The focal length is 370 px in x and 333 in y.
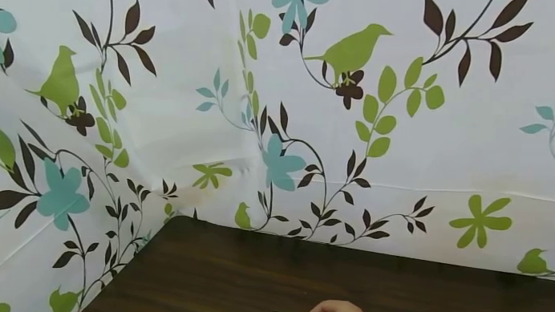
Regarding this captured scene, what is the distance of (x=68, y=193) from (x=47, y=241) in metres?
0.083

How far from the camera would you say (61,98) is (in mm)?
446

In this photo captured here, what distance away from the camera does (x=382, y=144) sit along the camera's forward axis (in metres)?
0.631

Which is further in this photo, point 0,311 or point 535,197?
point 535,197

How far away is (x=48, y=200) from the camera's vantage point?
19.12 inches

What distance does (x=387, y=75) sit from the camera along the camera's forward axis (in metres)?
0.579

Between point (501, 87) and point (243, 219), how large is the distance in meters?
0.531

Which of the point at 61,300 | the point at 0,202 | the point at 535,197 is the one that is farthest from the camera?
the point at 535,197

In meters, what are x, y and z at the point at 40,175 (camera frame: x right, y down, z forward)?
(-0.318, 0.027, 0.468)

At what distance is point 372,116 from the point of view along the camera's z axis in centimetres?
60.9

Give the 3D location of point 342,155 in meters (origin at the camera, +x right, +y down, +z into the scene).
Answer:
(0.110, 0.000, 0.648)

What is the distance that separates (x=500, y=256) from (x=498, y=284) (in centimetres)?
8.3

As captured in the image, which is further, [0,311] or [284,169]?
[284,169]

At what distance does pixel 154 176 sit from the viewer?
0.688 meters

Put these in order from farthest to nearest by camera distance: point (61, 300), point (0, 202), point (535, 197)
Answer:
point (535, 197), point (61, 300), point (0, 202)

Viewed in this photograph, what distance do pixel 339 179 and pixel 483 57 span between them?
283 millimetres

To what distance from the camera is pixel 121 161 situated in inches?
23.15

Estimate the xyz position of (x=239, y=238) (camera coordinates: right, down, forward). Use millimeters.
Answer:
(-94, 227, 885)

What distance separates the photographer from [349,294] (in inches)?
27.76

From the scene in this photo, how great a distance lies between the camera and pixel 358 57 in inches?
22.54

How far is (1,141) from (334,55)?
0.458 m

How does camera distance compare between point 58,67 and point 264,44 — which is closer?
point 58,67

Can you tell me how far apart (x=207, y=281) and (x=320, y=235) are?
26.1 cm
